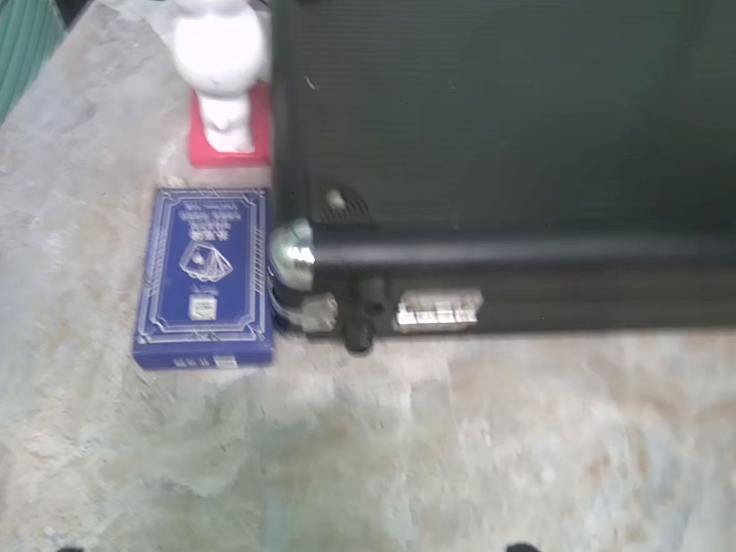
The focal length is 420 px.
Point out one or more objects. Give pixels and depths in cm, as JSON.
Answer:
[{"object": "white bunny-headed pump bottle", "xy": [219, 50], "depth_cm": 19.4}, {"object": "blue card box", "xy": [205, 276], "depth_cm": 18.9}, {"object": "black ribbed case", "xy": [576, 123], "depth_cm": 20.4}]

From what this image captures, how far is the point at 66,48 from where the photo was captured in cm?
31.1

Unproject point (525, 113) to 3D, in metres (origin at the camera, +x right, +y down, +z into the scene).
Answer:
(0.065, -0.064, 0.204)

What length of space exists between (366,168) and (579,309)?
0.105 meters

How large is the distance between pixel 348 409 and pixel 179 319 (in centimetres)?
8.5

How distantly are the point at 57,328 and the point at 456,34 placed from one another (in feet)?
0.798

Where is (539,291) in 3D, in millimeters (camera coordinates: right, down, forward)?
(64, 7, 178)

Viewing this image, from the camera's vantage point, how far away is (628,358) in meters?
0.220

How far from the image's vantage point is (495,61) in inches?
8.79

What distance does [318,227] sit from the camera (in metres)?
0.155

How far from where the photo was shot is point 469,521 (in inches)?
6.62

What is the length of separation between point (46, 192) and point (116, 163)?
0.045 m

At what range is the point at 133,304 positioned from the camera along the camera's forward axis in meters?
0.197

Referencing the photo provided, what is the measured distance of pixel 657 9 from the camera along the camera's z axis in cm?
26.3

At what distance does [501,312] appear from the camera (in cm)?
19.0

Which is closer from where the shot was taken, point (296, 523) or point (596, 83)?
point (296, 523)

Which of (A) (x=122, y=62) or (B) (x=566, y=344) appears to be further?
(A) (x=122, y=62)

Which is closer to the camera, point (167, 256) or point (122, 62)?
point (167, 256)
